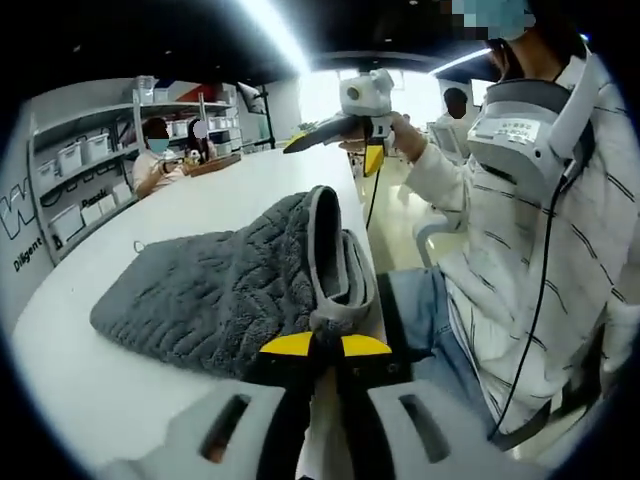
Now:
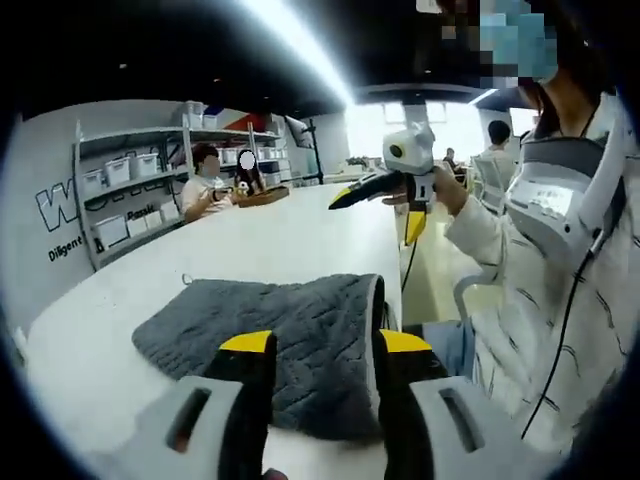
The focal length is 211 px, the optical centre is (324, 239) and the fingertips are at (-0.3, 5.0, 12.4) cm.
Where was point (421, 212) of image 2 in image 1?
[379, 146]
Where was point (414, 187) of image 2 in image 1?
[371, 128]
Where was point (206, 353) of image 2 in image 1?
[166, 310]
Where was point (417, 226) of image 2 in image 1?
[376, 158]
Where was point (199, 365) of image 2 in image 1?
[160, 325]
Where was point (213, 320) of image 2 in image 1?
[170, 276]
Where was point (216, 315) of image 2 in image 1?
[173, 270]
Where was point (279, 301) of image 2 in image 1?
[238, 243]
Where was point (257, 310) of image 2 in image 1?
[215, 256]
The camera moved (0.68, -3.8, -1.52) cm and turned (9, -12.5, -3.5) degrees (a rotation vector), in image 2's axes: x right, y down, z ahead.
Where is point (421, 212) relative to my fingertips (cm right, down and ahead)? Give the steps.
In image 1: (379, 146)
Lens distortion: too large to triangulate
Depth ≈ 28.6 cm
Right of the camera ≈ 14.3 cm
Down from the camera ≈ -4.0 cm
From the fingertips = (right, down, depth) − fingertips = (14.3, -4.0, 28.6) − (-0.3, 5.0, 12.4) = (14.6, -9.0, 16.2) cm
Between the fingers? no
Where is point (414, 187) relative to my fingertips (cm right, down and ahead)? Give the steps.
In image 1: (371, 128)
Lens distortion: too large to triangulate
Depth ≈ 29.9 cm
Right of the camera ≈ 14.0 cm
Down from the camera ≈ -8.1 cm
From the fingertips = (right, down, depth) − fingertips = (14.0, -8.1, 29.9) − (-0.3, 5.0, 12.4) = (14.3, -13.1, 17.5) cm
Between the fingers? no
